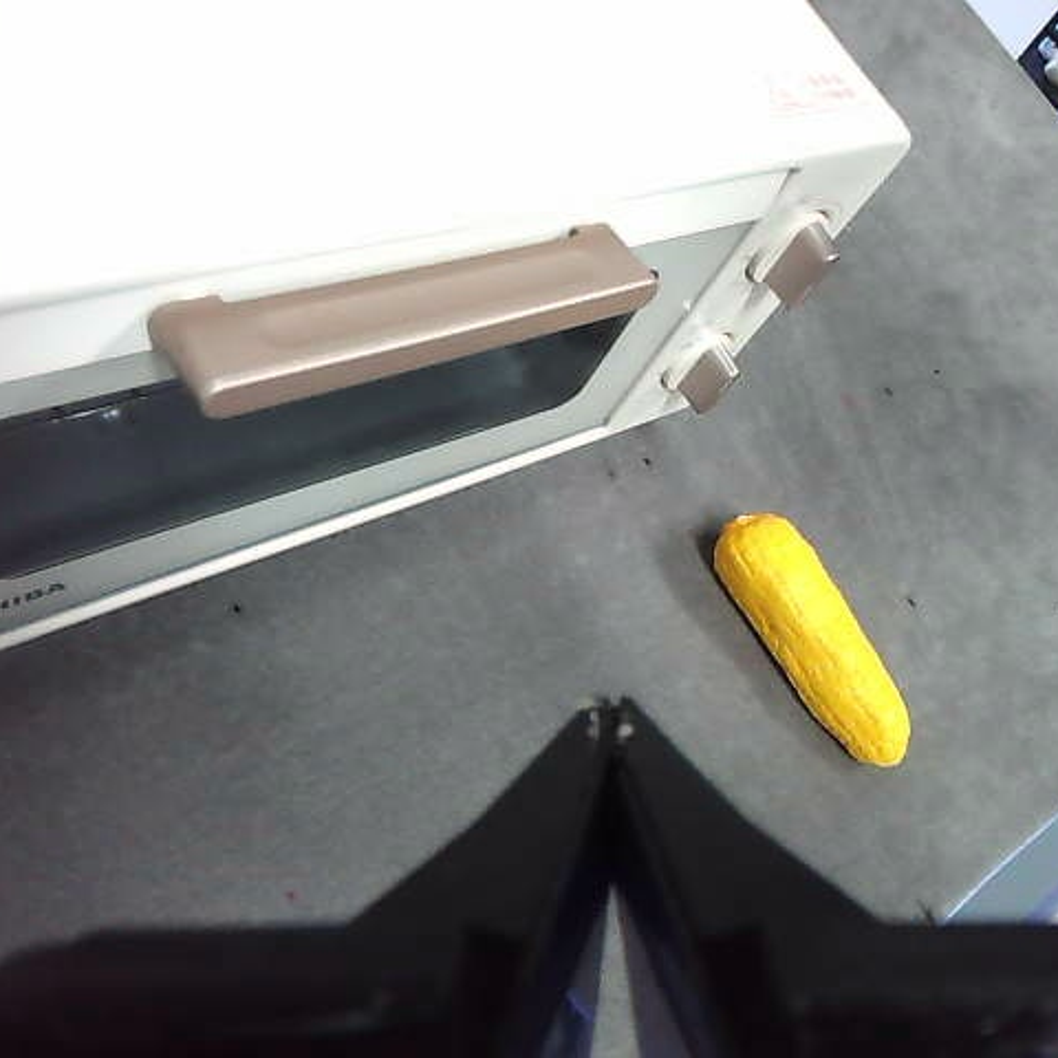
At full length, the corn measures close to 13.7cm.
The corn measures 4.0cm across.
